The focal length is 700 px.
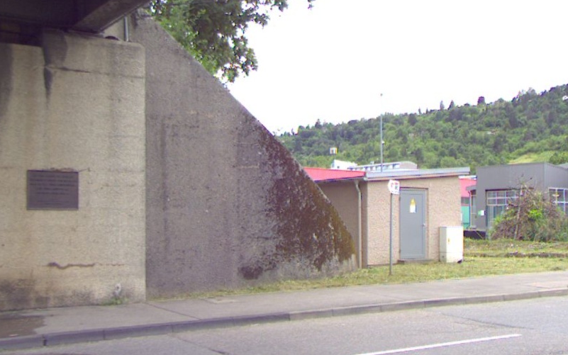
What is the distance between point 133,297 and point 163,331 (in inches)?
92.1

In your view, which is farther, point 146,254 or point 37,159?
point 146,254

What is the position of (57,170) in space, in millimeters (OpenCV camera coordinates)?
(-3682, -107, 11168)

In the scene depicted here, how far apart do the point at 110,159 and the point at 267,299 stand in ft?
11.5

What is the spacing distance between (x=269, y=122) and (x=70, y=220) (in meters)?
5.77

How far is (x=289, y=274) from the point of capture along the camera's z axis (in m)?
14.5

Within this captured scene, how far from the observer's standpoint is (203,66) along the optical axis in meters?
14.0

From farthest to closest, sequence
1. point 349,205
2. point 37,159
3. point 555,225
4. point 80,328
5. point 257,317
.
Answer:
point 555,225 > point 349,205 > point 37,159 > point 257,317 > point 80,328

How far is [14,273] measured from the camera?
10749 millimetres

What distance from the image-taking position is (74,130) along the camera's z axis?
37.5 ft

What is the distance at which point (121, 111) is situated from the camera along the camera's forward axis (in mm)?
11899

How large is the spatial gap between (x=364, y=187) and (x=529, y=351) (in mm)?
14328

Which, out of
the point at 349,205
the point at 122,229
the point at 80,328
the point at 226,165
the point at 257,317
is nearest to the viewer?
the point at 80,328

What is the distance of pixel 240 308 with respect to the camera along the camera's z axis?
34.5 ft

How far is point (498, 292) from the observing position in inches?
530

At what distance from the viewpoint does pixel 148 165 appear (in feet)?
42.6

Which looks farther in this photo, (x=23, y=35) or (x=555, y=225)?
(x=555, y=225)

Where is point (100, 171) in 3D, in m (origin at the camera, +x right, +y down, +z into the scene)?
(-3.10, -0.11, 11.63)

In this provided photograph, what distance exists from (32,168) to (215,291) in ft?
11.8

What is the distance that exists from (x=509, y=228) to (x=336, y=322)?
26279mm

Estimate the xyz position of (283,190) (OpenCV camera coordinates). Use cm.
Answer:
(-3, 29, 1506)

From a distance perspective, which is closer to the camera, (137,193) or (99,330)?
(99,330)

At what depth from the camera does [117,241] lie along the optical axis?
11.8m
